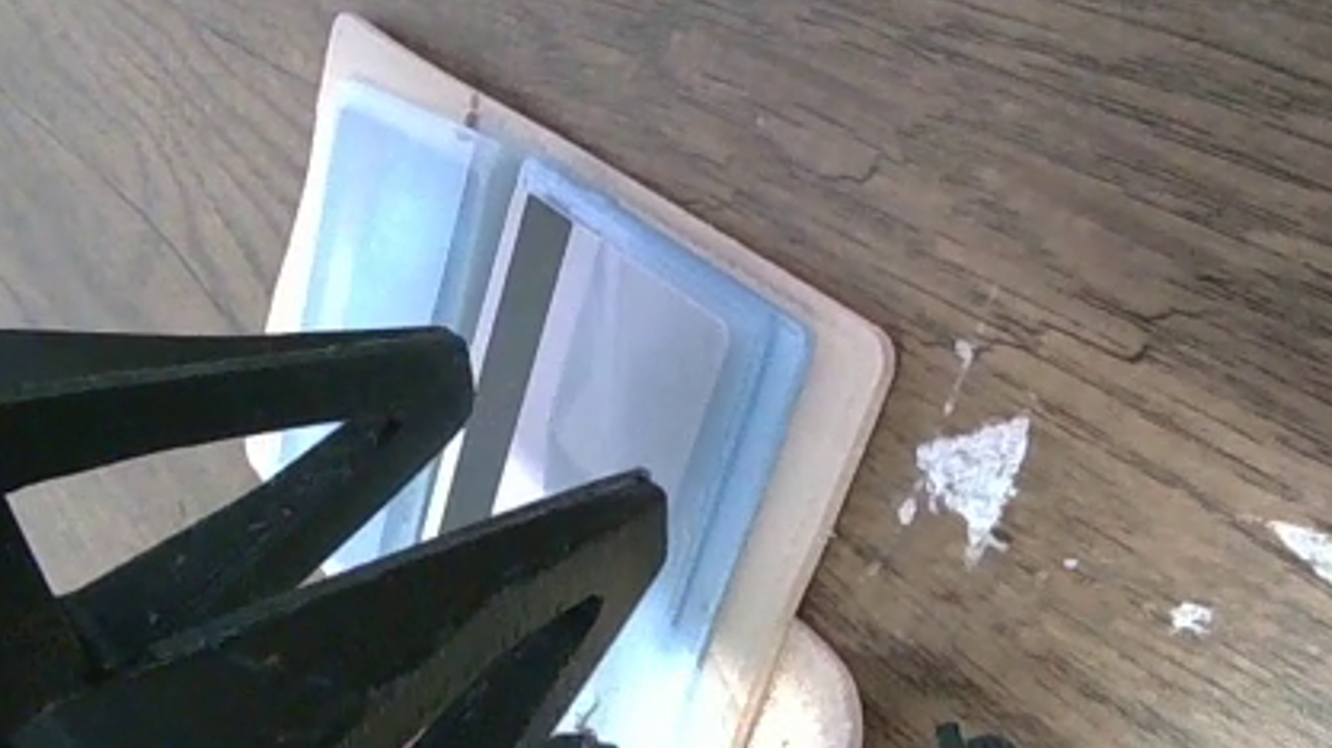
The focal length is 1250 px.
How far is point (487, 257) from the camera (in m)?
0.210
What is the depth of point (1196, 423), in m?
0.133
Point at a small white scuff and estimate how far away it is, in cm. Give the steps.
Position in the image: (969, 471)
Opposite edges: (969, 432), (999, 540)
Size in pixels = √((999 − 969)² + (540 − 432)²) = 112 px
Real size ≈ 1.3 cm
Distance = focal length × real size / size in pixels = 1250 × 1.3 / 112 = 14.5 cm
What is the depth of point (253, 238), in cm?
29.3
